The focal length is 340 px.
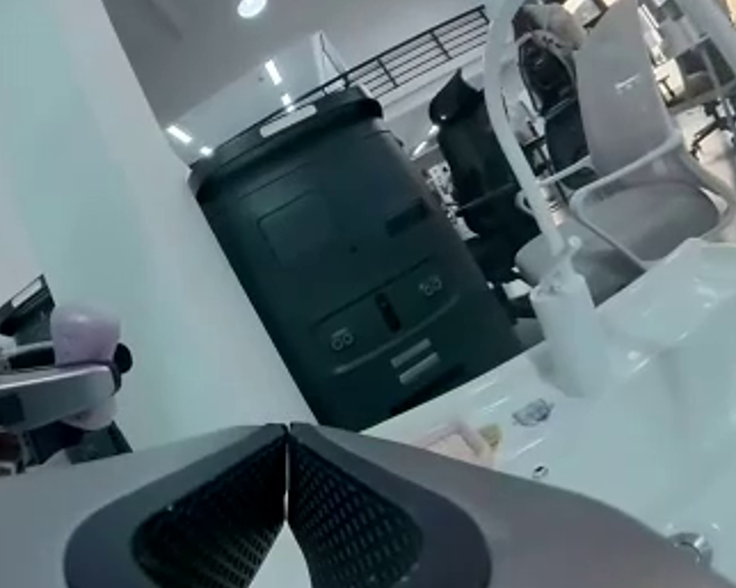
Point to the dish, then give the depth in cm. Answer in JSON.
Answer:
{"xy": [465, 442], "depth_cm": 34.5}

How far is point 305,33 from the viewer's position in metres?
5.042

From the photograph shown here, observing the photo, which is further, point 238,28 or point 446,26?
point 446,26

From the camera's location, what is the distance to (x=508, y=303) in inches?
58.53

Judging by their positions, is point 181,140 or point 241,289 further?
point 181,140

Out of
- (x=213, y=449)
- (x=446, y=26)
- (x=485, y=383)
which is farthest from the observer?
(x=446, y=26)

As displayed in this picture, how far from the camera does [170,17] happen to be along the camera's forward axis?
373.2 cm

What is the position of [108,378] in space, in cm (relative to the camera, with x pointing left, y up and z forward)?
(15.5, -5.7, 17.1)

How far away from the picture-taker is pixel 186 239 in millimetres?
499

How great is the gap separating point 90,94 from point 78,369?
454mm

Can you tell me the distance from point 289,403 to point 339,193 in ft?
1.468

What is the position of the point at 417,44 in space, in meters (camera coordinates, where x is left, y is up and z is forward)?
(-1.081, 4.480, 5.429)

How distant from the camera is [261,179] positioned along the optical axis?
2.255ft

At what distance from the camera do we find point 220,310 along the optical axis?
518 millimetres

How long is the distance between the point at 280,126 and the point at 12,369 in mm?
623

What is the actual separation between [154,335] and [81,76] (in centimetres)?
41.7

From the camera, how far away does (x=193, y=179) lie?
2.031 ft

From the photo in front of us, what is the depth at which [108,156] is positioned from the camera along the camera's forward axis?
36.5 centimetres
